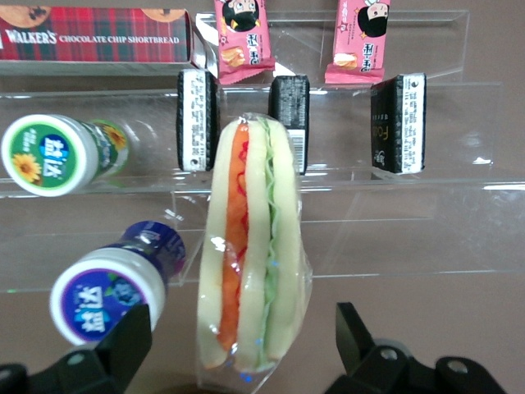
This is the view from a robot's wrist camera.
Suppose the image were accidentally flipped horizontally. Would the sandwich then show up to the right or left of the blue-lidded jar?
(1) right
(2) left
(2)
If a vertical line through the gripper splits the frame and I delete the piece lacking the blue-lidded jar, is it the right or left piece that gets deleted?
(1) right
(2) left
(1)
